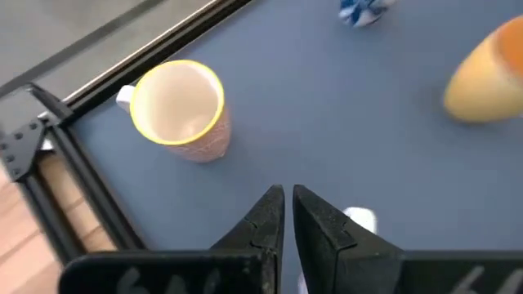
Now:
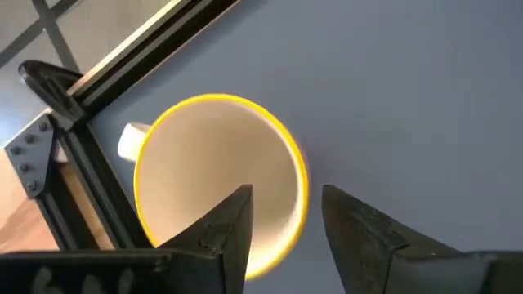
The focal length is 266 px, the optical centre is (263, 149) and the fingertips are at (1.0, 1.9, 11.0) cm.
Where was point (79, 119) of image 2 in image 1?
[69, 117]
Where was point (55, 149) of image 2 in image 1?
[41, 142]
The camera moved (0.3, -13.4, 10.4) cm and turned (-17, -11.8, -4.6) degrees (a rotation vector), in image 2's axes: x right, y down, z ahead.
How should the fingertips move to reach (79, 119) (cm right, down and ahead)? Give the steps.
Same point in image 1: (69, 117)
Lens distortion: small
With the camera's turn undone = (69, 117) rotated by (17, 11.8, 4.6) degrees = (137, 27)
Disparity in y = 27 − 119 = -92 px
Pixels from centre = 27 − 149 = -122 px
Depth = (focal length × move down − pixels from centre × move ahead) / disparity = (266 × (-13.4) − (-122) × 10.4) / (-92) = (-3564.4 − (-1268.8)) / (-92) = -2295.6 / (-92) = 25.0 cm
Right of the camera ≈ -17.6 cm
Down from the camera ≈ -2.8 cm
From the fingertips = (right, down, depth) − fingertips = (-17.6, -2.8, 25.0) − (1.0, 1.9, 11.0) = (-18.6, -4.7, 14.0) cm
Would the fingertips close on that exact spot? no
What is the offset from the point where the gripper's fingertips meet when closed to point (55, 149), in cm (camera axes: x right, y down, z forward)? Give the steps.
Same point in image 1: (41, 142)
Lens distortion: small
With the camera's turn undone = (41, 142) rotated by (17, 11.8, 4.6) degrees = (116, 52)
Disparity in y = 52 − 149 = -97 px
Pixels from centre = 52 − 149 = -97 px
Depth = (focal length × move down − pixels from centre × move ahead) / disparity = (266 × (-13.4) − (-97) × 10.4) / (-97) = (-3564.4 − (-1008.8)) / (-97) = -2555.6 / (-97) = 26.3 cm
Right of the camera ≈ -21.0 cm
Down from the camera ≈ 0.0 cm
From the fingertips = (right, down, depth) − fingertips = (-21.0, 0.0, 26.3) − (1.0, 1.9, 11.0) = (-22.0, -1.9, 15.3) cm
Would the fingertips close on that exact spot? no
